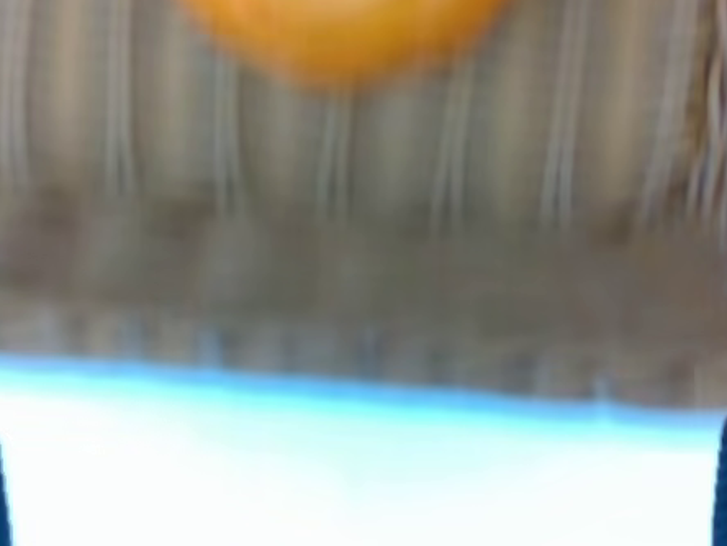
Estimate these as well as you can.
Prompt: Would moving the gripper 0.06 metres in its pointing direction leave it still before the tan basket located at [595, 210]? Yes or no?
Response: yes

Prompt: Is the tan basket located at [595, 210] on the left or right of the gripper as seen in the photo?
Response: right

